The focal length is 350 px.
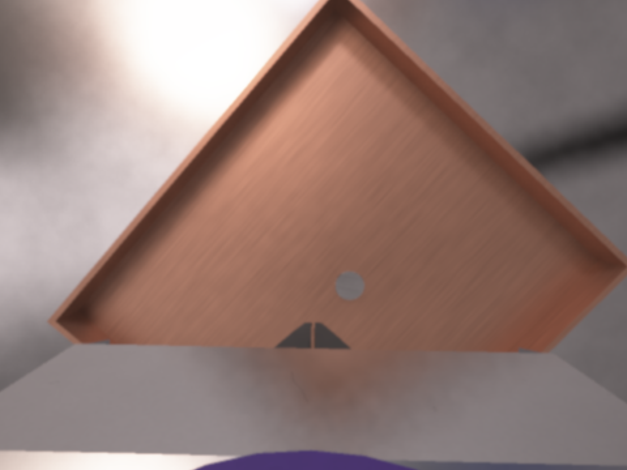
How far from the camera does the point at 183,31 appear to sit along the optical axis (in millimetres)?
243

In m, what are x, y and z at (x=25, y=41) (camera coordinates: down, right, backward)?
(-0.134, -0.200, -0.244)

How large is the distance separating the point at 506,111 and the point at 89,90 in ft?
0.958

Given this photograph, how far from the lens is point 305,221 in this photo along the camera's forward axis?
25.1 cm

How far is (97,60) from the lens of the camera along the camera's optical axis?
0.803 feet

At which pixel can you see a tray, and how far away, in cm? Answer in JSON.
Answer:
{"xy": [349, 200], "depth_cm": 24.9}

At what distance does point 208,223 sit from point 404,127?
0.154 metres

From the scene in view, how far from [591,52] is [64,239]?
0.394 meters

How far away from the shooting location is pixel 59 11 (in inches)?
9.53

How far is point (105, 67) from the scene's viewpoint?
0.804ft

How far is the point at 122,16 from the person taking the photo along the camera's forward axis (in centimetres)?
24.2

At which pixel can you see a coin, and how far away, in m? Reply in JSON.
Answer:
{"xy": [349, 285], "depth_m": 0.252}

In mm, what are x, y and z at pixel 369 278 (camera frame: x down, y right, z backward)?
(32, 40, -254)

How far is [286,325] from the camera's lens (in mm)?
257

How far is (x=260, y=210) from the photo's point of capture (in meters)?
0.250

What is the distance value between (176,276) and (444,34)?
25.3 centimetres
